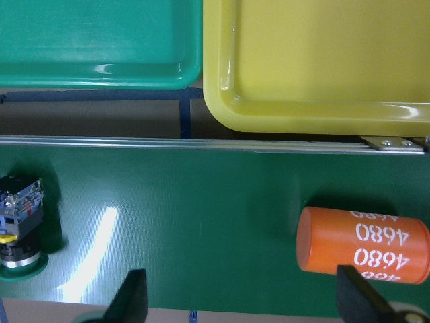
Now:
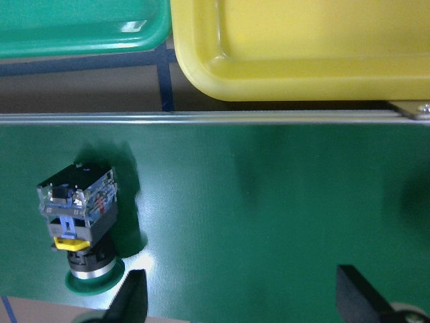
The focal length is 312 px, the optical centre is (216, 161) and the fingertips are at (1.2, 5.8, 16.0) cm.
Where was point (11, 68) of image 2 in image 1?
[44, 95]
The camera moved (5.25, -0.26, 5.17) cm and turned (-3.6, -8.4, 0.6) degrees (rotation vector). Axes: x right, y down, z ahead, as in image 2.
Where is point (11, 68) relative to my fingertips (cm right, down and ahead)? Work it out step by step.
Match in image 1: (44, 95)
Lens distortion: small
Corrected for the turn = (44, 95) rotated by (3.6, 8.4, -0.6) degrees = (97, 81)
Parallax in x = 97 − 11 = 86 px
Pixels from centre = 97 − 216 = -119 px
Depth = (focal length × move right − pixels from centre × move ahead) / parallax = (312 × 5.25 − (-119) × 5.17) / 86 = (1638 − (-615.23)) / 86 = 2253.23 / 86 = 26.2 cm
Right of the camera = (x − centre x) × depth / focal length = (11 − 216) × 26.2 / 312 = -17.2 cm
Down from the camera = (y − centre y) × depth / focal length = (68 − 161) × 26.2 / 312 = -7.8 cm
Offset = (right, down, depth) − fingertips = (-17.2, -7.8, 26.2) − (1.2, 5.8, 16.0) = (-18.4, -13.6, 10.2) cm
Is that point where the fingertips would close? no
